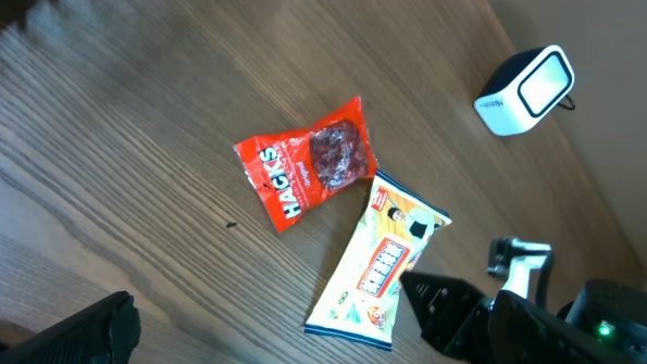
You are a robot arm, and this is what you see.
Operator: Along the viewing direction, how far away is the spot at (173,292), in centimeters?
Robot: Approx. 38.4 cm
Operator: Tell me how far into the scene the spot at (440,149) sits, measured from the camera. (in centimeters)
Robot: Approx. 55.0 cm
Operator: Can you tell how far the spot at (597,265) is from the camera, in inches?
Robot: Approx. 31.5 in
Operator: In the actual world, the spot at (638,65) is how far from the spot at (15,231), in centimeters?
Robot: Approx. 81.8 cm
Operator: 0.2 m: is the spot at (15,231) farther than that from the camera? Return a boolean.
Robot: True
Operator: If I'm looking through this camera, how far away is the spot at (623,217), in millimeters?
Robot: Approx. 802 mm
